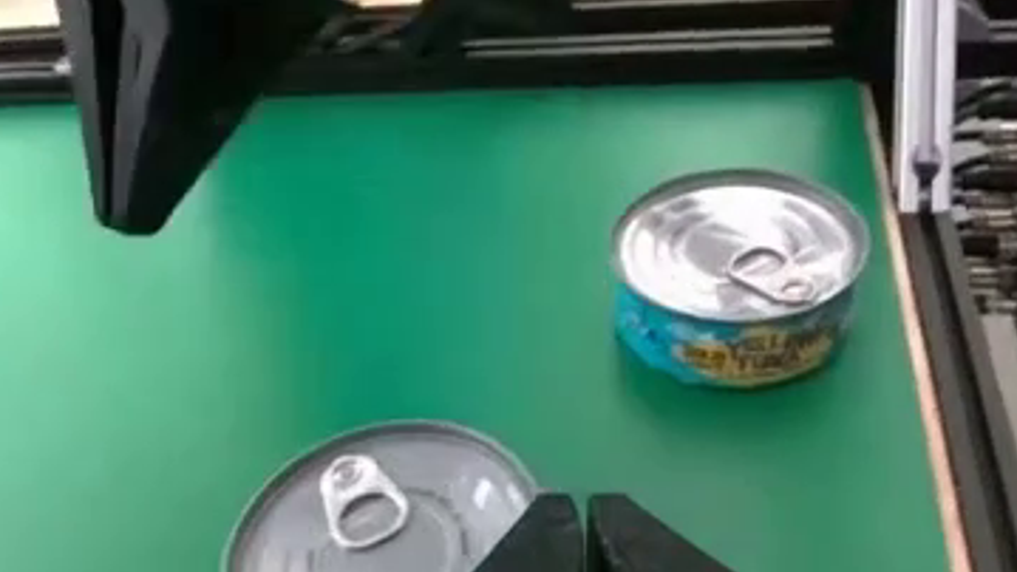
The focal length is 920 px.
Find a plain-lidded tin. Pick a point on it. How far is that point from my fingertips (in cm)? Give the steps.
Where the fingertips would meet: at (583, 531), depth ≈ 11.0 cm
Plain-lidded tin: at (737, 239), depth ≈ 31.3 cm
Forward = object depth − fingertip depth = 31.3 − 11.0 = 20.3 cm
Right of the fingertips ≈ 7.1 cm
Down from the fingertips ≈ -6.4 cm
Total distance = √(forward² + right² + down²) = √(20.3² + 7.1² + (-6.4)²) = 22.4 cm
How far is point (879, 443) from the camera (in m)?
0.282
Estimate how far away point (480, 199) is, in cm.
40.5
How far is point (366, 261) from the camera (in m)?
0.384
